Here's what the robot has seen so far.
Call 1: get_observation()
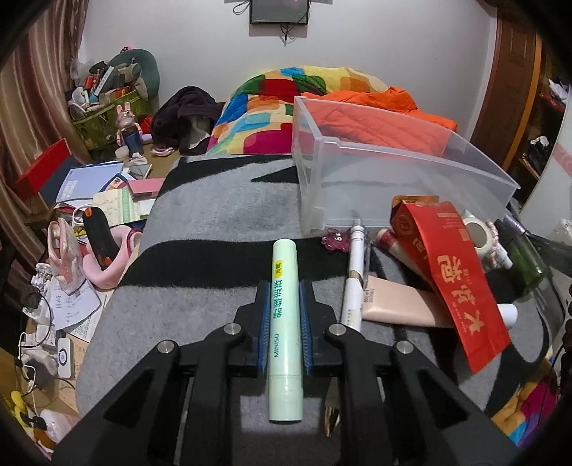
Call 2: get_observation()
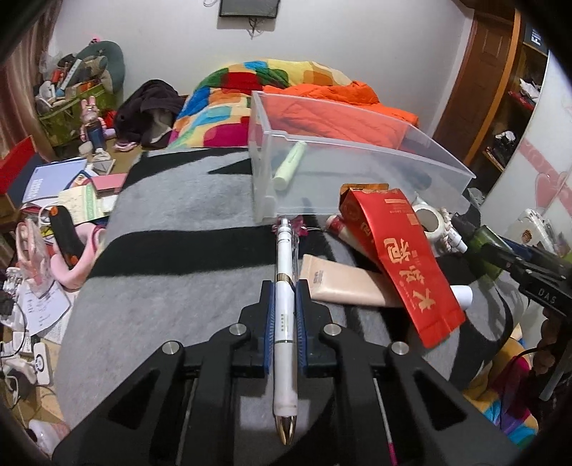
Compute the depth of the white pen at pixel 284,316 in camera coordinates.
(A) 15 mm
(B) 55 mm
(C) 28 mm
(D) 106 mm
(D) 106 mm
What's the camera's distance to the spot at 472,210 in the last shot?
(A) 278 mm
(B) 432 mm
(A) 278 mm
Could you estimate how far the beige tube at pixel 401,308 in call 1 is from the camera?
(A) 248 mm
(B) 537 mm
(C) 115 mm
(C) 115 mm
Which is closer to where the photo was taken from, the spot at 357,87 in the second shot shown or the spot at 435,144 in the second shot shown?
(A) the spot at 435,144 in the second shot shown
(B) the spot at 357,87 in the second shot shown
(A) the spot at 435,144 in the second shot shown
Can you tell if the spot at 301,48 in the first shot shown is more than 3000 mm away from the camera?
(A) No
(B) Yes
(A) No
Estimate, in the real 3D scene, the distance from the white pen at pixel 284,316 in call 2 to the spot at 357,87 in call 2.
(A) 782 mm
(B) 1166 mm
(A) 782 mm
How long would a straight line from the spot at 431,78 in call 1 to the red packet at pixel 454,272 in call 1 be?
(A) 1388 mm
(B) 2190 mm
(B) 2190 mm
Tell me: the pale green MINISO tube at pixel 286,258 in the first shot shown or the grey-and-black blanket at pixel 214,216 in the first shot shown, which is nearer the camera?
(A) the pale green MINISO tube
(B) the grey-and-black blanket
(A) the pale green MINISO tube
